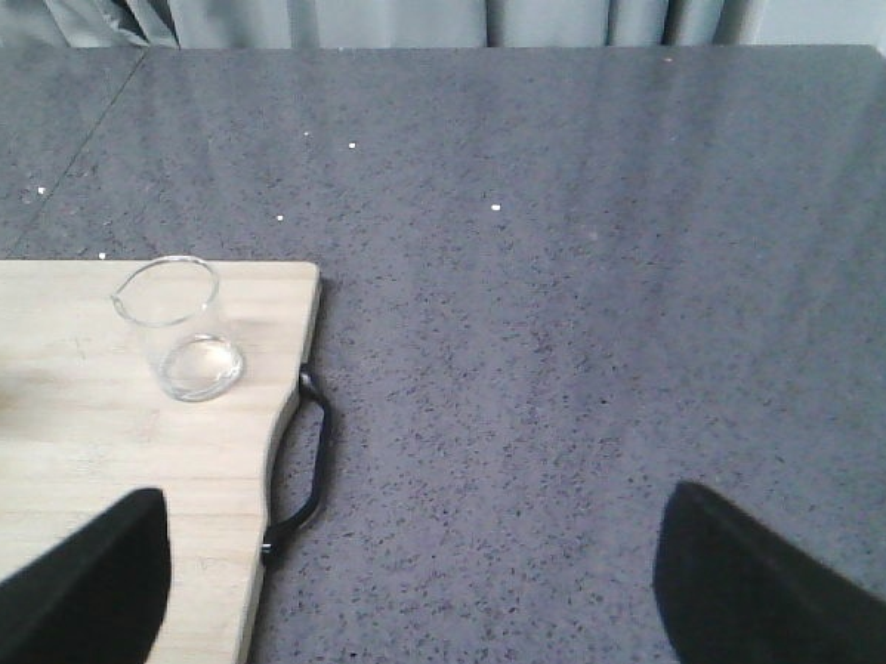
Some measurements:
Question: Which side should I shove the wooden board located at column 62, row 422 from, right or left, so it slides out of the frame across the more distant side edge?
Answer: Left

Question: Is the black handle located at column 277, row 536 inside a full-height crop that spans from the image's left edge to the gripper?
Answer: Yes

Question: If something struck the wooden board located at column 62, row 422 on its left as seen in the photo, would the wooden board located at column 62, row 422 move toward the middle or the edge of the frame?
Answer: The middle

